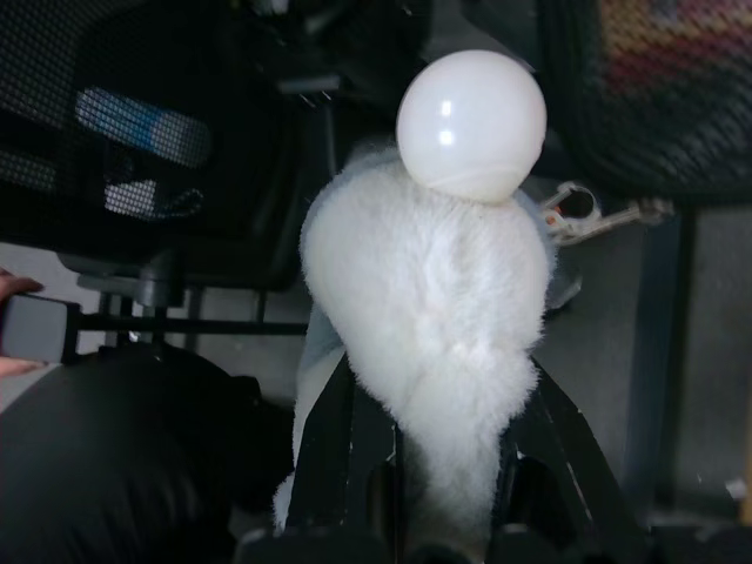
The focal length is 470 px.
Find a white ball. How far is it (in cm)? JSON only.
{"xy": [470, 123], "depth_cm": 6.5}
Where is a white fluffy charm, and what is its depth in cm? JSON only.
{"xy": [441, 295], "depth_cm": 6.5}
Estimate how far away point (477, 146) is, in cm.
6.5
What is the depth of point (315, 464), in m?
0.063
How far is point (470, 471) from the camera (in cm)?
6.6
